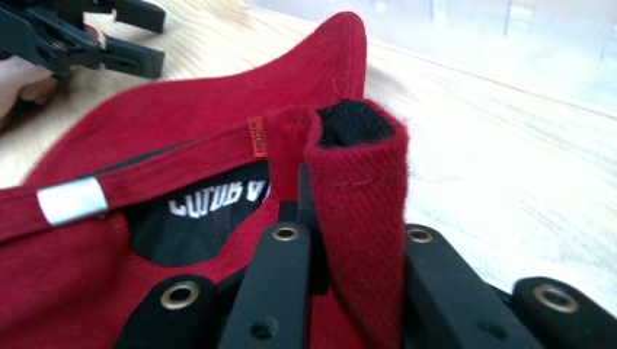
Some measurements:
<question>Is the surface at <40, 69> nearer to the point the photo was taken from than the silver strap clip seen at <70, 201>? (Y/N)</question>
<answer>N</answer>
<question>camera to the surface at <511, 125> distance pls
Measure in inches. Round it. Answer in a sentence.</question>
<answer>The surface at <511, 125> has a depth from the camera of 6 in.</answer>
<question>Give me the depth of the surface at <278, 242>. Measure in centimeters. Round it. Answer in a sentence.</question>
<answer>Looking through the camera, the surface at <278, 242> is about 7 cm away.</answer>
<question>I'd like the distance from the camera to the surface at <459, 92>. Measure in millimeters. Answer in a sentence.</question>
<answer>Looking through the camera, the surface at <459, 92> is about 178 mm away.</answer>
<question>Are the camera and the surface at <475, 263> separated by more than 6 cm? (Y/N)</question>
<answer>Y</answer>
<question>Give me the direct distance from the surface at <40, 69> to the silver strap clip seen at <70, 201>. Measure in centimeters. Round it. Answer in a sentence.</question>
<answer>The distance from the surface at <40, 69> to the silver strap clip seen at <70, 201> is 16 cm.</answer>
